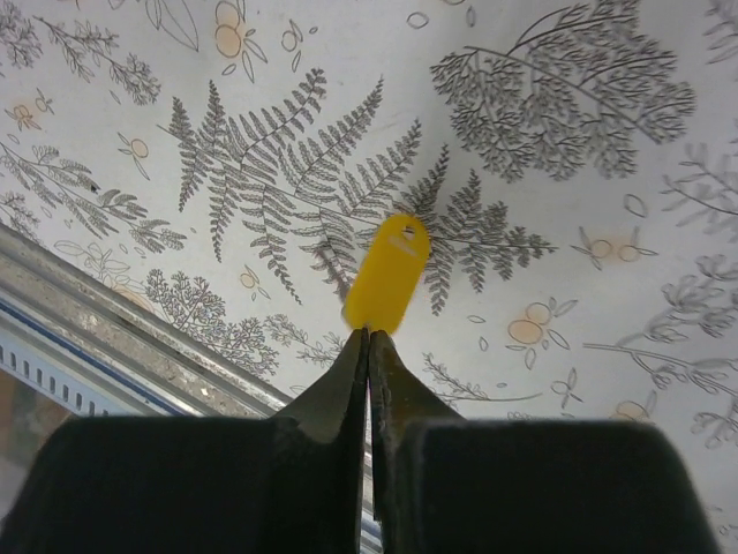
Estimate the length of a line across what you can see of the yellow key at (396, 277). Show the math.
Actual size ≈ 2.1 cm
Opposite edges: (362, 263), (415, 286)
Size in the image = √((415 − 362)² + (286 − 263)²) = 58 px
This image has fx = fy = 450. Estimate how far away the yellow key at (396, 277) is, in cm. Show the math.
Distance = focal length × actual size ÷ size in the image = 450 × 2.1 ÷ 58 = 16.3 cm
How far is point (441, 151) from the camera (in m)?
0.16
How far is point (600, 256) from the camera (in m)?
0.16
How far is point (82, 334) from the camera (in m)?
0.27
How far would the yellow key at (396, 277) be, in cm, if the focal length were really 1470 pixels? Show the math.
Distance = focal length × actual size ÷ size in the image = 1470 × 2.1 ÷ 58 = 53.2 cm
